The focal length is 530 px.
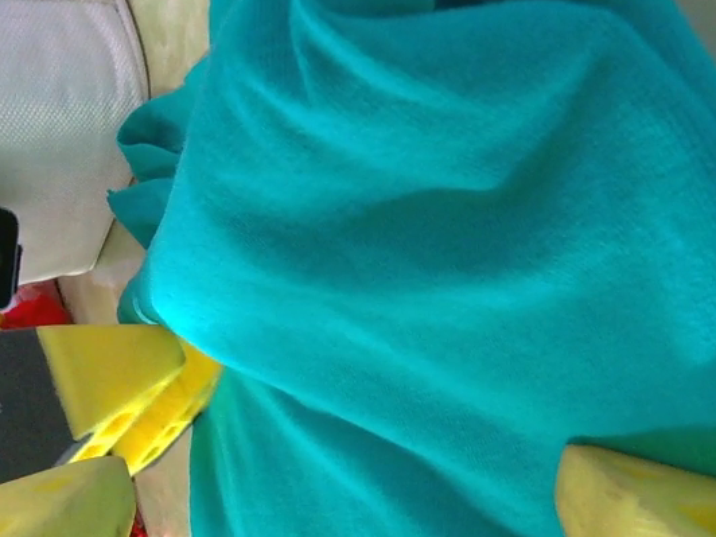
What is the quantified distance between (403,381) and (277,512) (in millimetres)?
71

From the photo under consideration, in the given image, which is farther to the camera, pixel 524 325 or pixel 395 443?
pixel 395 443

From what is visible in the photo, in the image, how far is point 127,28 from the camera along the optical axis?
0.200 meters

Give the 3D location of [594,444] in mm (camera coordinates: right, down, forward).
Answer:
(41, 30, 91)

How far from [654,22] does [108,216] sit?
237 mm

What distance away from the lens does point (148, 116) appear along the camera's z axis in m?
0.195

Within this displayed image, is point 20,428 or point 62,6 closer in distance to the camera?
point 20,428

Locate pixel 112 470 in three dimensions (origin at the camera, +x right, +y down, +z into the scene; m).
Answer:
(-0.041, 0.034, 0.085)

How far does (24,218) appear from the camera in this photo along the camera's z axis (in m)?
0.211

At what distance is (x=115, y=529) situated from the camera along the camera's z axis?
86mm

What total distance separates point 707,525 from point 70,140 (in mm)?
213

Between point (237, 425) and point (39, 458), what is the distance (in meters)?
0.056

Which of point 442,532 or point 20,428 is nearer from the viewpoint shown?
point 442,532

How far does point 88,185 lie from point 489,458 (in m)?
0.191

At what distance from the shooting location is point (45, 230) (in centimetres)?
22.6

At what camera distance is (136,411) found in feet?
0.513

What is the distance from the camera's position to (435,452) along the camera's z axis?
0.363 feet

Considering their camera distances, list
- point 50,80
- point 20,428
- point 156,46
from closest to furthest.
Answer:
point 20,428
point 50,80
point 156,46

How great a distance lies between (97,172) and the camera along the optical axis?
8.30 inches

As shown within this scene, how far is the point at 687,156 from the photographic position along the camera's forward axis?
7.1 centimetres

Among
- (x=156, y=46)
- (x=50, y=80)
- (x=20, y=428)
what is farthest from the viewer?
(x=156, y=46)

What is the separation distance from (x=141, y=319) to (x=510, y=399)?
0.129m

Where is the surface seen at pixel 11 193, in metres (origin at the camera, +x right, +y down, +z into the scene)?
(-0.133, -0.029, 0.194)
